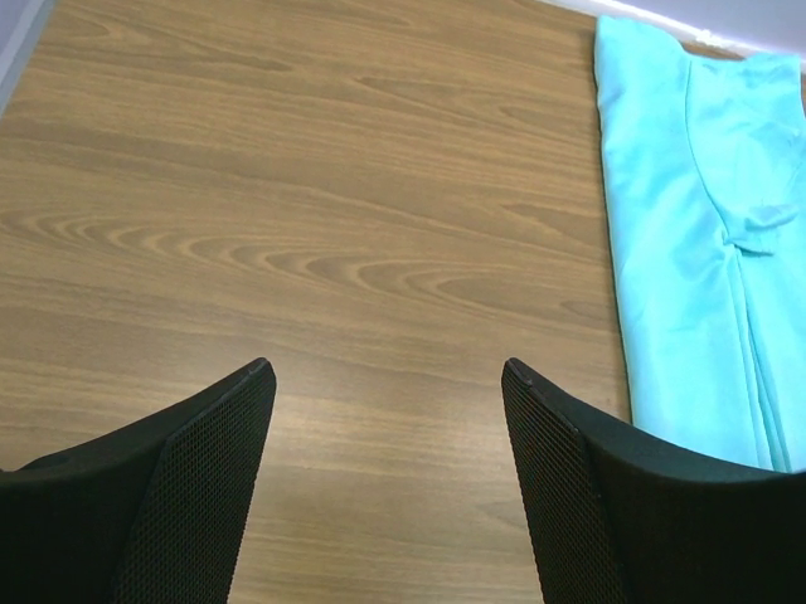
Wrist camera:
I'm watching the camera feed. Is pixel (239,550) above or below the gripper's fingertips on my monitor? Pixel (239,550) appears below the gripper's fingertips in the camera image.
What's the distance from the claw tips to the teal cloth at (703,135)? The fingertips are 0.43 m from the teal cloth at (703,135).
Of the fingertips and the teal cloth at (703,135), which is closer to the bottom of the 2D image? The fingertips are closer to the bottom edge than the teal cloth at (703,135).
